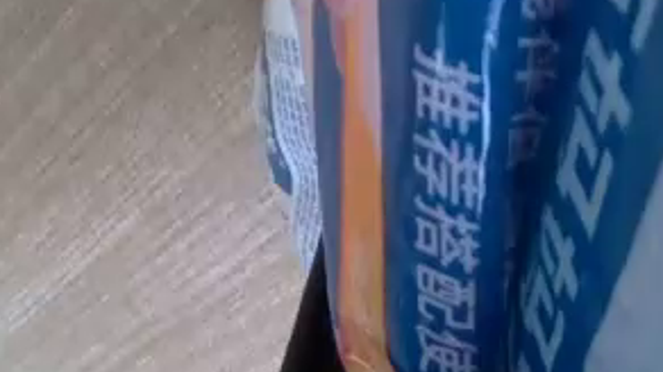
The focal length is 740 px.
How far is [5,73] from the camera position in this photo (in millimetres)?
239

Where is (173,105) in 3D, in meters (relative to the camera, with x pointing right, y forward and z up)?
(-0.044, 0.212, 0.022)

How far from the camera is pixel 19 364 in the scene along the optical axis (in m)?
0.242

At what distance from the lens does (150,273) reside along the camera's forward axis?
218 mm

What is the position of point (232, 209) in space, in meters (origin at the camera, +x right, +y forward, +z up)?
(-0.027, 0.206, -0.007)

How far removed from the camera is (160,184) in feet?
0.707

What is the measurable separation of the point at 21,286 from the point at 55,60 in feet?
0.240

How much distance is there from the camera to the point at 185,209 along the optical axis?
21.2cm

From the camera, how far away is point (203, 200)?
0.209 metres

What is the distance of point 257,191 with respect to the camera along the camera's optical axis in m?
0.202

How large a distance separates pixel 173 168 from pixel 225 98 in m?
0.026

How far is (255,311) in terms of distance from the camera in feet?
0.668

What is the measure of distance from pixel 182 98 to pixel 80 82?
3.7 cm

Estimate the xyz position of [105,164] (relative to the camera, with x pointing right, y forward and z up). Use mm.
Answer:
(-67, 224, 6)

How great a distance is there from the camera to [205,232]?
20.9 centimetres
